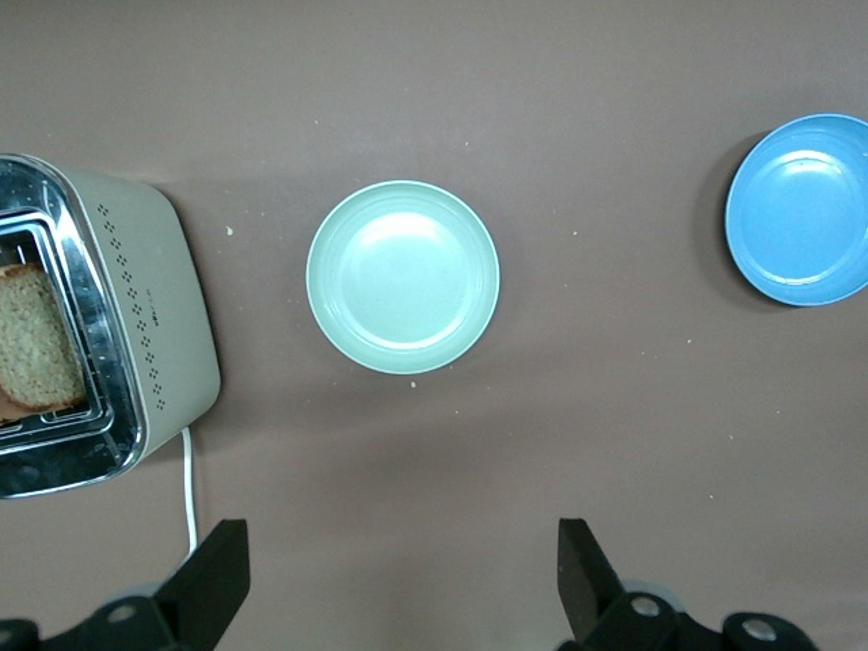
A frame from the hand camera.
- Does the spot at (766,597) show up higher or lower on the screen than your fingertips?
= lower
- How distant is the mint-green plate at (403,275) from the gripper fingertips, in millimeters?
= 413
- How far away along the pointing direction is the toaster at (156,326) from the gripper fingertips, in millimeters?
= 281
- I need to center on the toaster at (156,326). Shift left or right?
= left
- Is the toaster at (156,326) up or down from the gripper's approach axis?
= up
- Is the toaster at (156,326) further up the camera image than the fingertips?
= yes
